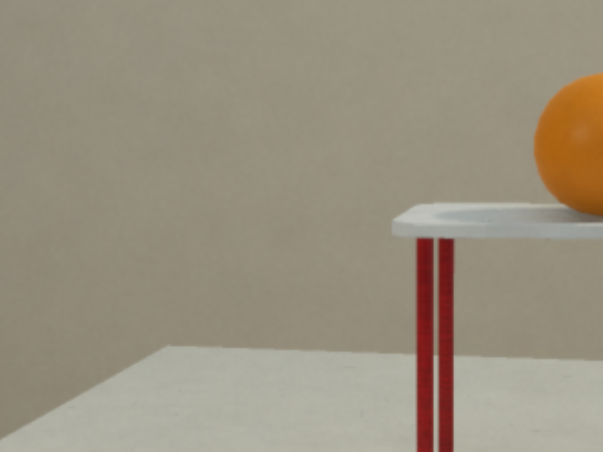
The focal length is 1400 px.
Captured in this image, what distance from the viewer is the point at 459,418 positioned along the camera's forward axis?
995mm

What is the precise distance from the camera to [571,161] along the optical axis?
700mm

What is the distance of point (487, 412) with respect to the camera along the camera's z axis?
1.01 m

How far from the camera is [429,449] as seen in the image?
737mm

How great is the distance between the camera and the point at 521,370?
1147 millimetres

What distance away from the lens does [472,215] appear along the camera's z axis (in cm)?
74.5
